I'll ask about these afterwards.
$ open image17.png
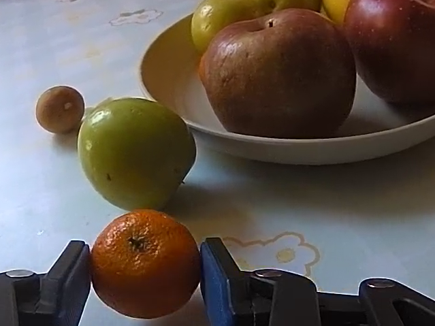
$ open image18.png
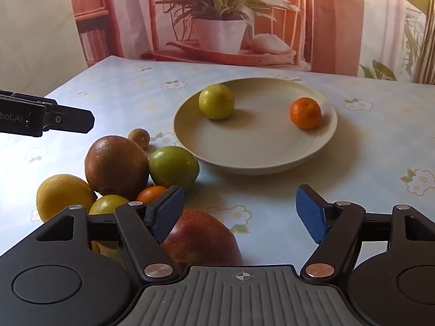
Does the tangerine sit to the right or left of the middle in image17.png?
Left
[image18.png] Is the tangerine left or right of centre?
Right
